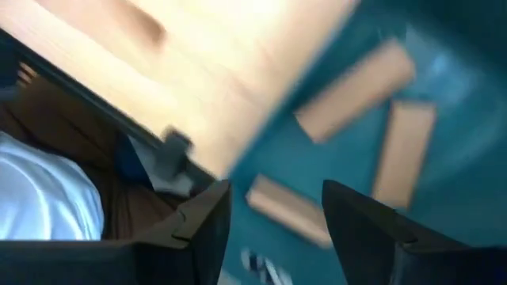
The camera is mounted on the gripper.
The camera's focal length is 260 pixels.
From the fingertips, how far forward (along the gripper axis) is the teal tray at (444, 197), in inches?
around 2.1 in
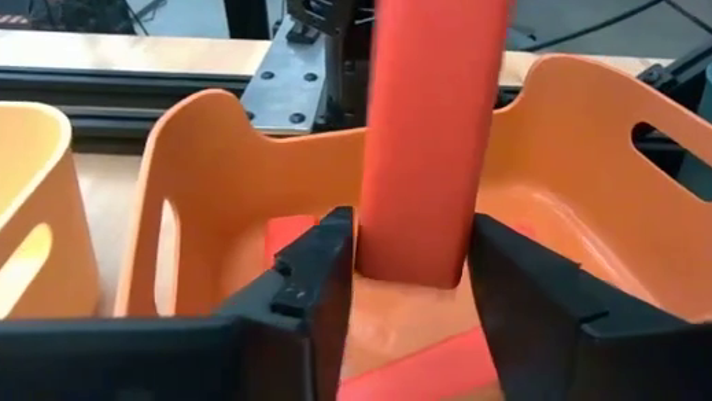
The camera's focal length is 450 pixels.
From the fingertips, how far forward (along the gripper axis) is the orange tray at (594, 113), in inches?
around 4.3 in
